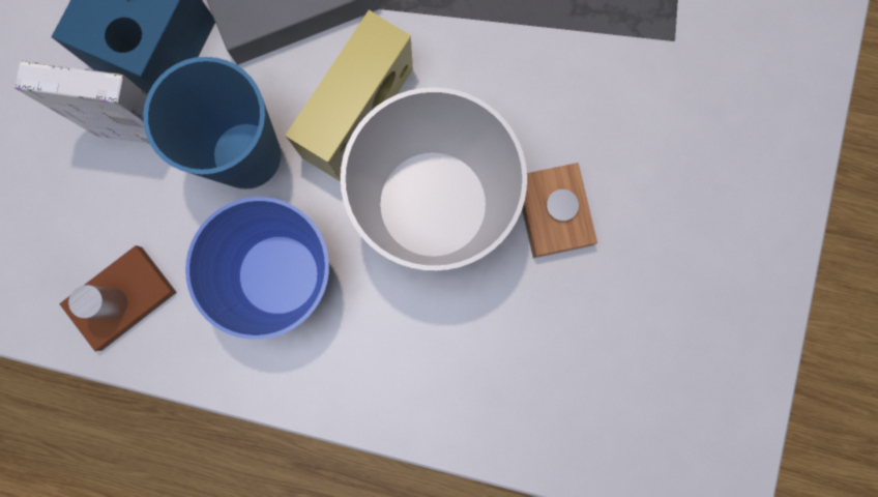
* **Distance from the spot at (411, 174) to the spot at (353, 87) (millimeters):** 86
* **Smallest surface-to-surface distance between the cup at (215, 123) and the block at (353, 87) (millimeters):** 9
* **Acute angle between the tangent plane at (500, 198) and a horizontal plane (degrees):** 79
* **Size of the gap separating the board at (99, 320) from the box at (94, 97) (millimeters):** 81
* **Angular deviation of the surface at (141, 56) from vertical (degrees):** 90
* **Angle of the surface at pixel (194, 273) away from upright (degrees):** 11
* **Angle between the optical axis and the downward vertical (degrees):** 7
